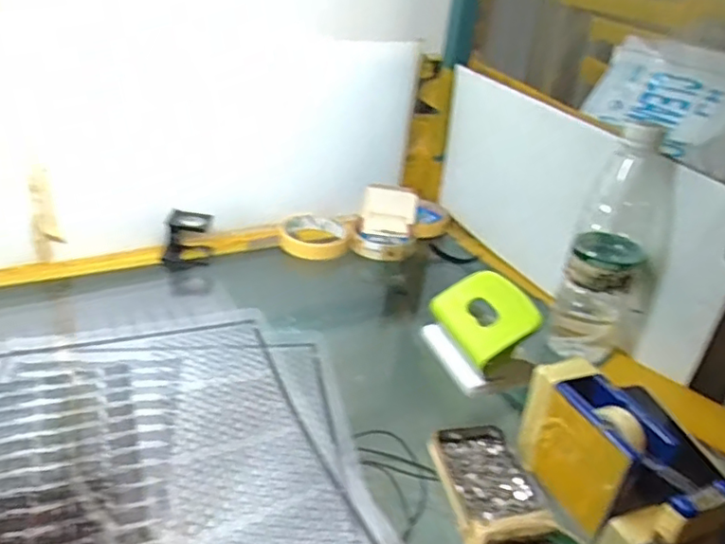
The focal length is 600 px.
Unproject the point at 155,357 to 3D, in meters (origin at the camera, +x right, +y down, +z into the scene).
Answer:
(-0.186, 0.077, 0.540)

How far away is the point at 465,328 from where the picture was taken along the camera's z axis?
560 mm

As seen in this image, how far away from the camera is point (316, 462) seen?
0.43 m

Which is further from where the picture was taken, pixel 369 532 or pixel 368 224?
pixel 368 224

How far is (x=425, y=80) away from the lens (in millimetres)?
827

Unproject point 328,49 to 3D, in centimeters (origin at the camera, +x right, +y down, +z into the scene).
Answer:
(-4.4, -28.5, 77.5)

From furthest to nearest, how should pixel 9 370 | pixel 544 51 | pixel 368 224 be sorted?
pixel 544 51 > pixel 368 224 > pixel 9 370

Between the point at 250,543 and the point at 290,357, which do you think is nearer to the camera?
the point at 250,543

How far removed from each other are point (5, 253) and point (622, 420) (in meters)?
0.62

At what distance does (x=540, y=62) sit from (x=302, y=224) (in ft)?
1.56

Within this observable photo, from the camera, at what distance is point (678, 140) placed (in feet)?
1.90

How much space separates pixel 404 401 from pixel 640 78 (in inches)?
24.47

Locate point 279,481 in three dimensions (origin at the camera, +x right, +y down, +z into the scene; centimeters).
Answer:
(-5.7, 14.3, 41.2)

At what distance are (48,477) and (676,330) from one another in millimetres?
537

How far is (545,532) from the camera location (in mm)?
392

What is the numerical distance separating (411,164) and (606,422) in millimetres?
559

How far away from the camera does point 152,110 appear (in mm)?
784

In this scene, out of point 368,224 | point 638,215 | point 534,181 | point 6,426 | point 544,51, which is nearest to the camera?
point 6,426

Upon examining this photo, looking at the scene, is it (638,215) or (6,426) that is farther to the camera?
(638,215)

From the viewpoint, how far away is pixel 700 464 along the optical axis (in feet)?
1.57

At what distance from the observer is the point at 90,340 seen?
0.56 m

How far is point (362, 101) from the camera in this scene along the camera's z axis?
0.79 meters

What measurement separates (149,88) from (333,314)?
0.42 metres
